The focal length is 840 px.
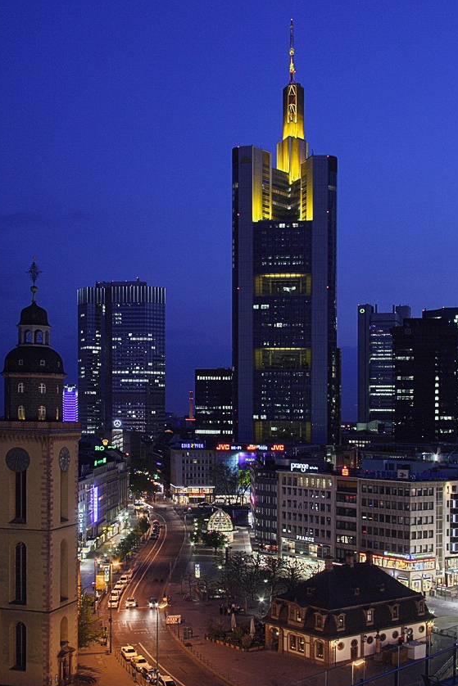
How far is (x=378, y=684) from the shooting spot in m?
44.4

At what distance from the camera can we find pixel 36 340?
70584 mm

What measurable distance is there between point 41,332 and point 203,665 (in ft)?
108

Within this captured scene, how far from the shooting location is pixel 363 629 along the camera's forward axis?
7967 centimetres

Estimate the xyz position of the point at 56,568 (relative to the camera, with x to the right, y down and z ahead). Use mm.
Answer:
(-13886, 18226, 67653)

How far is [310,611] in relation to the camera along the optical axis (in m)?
79.4

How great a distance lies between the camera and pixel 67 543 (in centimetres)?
6988

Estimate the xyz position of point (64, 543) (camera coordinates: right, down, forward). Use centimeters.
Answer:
(-1366, 1669, 6950)

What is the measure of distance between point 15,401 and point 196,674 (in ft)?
91.7

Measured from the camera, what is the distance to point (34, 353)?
6923cm

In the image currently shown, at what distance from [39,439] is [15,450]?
236 centimetres

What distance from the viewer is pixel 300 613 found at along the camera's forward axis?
79733 mm

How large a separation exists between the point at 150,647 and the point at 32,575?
18778mm

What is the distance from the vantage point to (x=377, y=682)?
149ft

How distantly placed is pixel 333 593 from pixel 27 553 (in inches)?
1182

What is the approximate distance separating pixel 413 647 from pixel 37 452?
1467 inches

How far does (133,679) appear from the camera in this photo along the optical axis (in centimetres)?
6916

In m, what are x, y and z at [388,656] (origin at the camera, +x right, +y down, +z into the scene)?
(13.67, 26.89, 72.05)
